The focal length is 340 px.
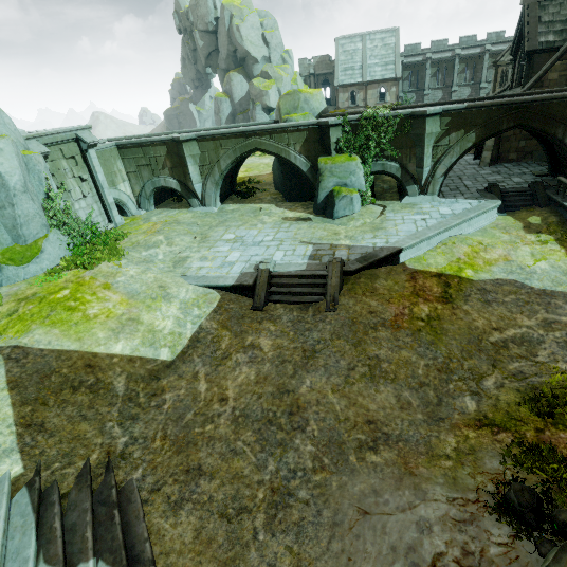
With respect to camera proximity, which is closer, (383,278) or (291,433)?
(291,433)

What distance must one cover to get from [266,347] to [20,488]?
6.79m

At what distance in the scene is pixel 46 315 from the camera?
1203 cm

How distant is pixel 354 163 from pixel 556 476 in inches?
635

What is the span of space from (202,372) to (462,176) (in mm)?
21815

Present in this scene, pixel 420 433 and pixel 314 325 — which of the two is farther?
pixel 314 325

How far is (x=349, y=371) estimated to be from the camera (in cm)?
1048

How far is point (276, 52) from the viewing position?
154 feet

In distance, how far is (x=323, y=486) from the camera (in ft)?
26.5

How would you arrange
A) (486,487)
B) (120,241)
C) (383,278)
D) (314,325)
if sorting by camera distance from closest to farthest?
(486,487), (314,325), (383,278), (120,241)

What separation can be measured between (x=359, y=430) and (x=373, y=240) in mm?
9243

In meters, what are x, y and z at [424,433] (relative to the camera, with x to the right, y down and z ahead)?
(3.65, 3.83, 8.75)

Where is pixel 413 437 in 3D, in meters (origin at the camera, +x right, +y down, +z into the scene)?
(3.31, 3.89, 8.66)

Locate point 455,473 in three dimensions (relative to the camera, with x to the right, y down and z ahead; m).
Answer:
(3.75, 4.10, 7.40)

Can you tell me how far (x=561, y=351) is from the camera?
1027 cm

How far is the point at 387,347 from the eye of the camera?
36.6 feet

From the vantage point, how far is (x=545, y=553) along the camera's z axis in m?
5.37

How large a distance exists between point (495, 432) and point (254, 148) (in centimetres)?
1851

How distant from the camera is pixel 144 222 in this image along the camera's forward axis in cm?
2252

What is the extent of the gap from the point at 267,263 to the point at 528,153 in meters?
22.7

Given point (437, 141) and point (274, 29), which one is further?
point (274, 29)

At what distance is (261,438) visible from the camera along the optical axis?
29.7ft

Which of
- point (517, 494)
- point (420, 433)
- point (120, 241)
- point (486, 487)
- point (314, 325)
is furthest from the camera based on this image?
point (120, 241)
